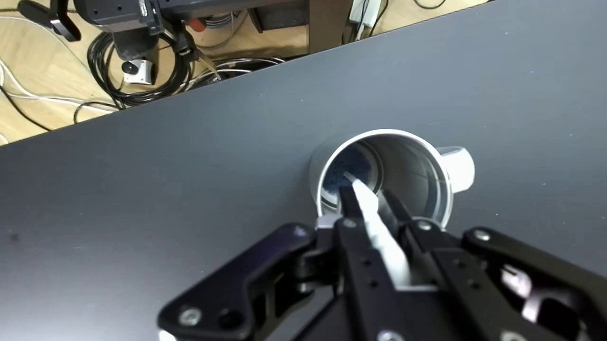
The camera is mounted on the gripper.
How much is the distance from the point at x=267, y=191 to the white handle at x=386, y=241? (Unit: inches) 13.1 inches.
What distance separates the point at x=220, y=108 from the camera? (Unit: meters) 0.446 meters.
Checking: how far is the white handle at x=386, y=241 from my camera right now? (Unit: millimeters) 130 millimeters.
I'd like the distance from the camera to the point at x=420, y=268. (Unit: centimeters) 11.1 centimeters.
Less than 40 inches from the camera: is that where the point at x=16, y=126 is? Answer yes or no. No.
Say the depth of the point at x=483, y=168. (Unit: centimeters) 44.6 centimeters.
